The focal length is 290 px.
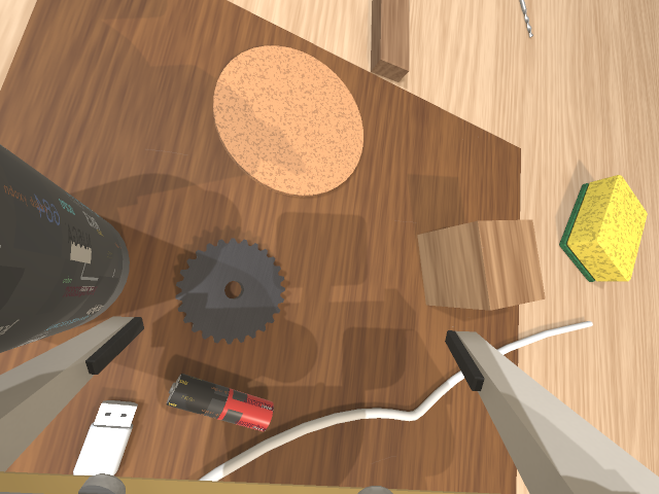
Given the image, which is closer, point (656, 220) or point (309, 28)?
point (309, 28)

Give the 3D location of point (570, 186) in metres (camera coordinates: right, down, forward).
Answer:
(0.263, -0.066, 0.319)

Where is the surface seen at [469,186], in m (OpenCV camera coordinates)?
(0.120, -0.052, 0.252)

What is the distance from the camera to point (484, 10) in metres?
0.294

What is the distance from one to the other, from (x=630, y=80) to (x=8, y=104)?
66.2 centimetres

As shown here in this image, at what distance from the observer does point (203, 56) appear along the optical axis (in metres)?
0.173

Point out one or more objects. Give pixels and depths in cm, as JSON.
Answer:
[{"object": "block", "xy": [481, 265], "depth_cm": 17.4}, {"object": "battery", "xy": [220, 402], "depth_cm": 14.2}, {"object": "gear", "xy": [212, 298], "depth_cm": 14.9}, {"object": "plug", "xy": [106, 438], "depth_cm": 12.7}, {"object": "sponge", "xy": [604, 231], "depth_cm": 27.2}, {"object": "coaster", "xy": [287, 120], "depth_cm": 18.6}]

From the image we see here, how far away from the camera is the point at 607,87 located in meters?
0.383

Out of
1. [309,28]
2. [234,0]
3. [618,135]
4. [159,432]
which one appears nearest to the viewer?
[159,432]

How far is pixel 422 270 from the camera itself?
8.63 inches

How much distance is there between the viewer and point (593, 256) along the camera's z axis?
28.2cm

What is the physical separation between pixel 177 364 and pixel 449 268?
0.170m

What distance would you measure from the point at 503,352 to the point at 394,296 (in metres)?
0.110

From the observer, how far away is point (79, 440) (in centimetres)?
13.0

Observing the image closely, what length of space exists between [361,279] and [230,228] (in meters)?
0.090

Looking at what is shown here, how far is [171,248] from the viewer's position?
15.4 centimetres

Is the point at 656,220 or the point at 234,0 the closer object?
the point at 234,0

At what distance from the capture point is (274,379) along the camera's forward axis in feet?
0.548
